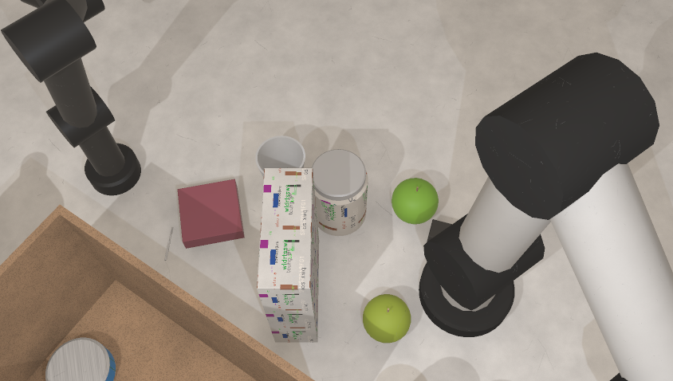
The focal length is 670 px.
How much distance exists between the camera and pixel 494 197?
2.124 feet

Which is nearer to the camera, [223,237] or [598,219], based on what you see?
[598,219]

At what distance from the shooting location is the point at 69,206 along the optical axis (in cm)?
104.5

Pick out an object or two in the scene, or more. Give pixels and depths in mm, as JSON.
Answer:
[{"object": "jar", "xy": [340, 191], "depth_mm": 905}, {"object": "box", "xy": [210, 214], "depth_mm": 1006}]

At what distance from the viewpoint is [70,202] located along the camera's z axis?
3.436ft

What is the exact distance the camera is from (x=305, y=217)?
0.79 m

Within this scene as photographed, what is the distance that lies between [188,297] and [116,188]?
1.193 feet

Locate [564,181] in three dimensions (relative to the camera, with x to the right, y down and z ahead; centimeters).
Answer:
(17.5, -0.7, 51.1)

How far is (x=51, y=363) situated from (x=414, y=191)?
21.73 inches

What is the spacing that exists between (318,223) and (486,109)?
35.6 centimetres

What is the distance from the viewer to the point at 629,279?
55.9 cm

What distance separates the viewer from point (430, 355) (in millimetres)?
925

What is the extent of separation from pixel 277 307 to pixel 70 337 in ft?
1.12

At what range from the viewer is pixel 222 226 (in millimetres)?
995

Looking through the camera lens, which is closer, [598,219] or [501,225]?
[598,219]

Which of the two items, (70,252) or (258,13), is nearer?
(70,252)

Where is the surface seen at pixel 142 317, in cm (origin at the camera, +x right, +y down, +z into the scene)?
(-27.8, 18.2, 95.3)

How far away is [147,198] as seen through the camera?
3.443 feet
